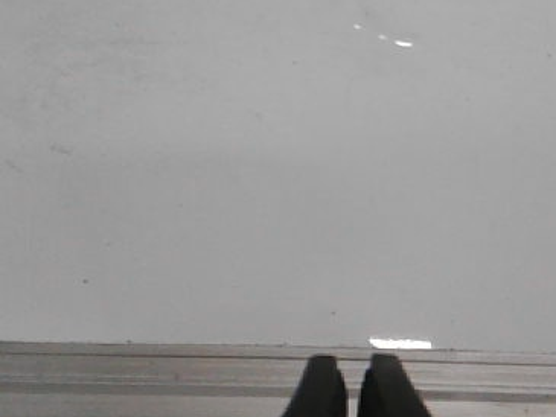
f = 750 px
### I need the actual distance from the spot at pixel (488, 168) to the spot at pixel (76, 189), not the on-screen one. Tell me briefly.
I get 9.7 centimetres.

### Does the photo show a whiteboard? Write 1 for yes and 0 for no.
1

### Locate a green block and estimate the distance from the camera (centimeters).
I can't see the green block here.

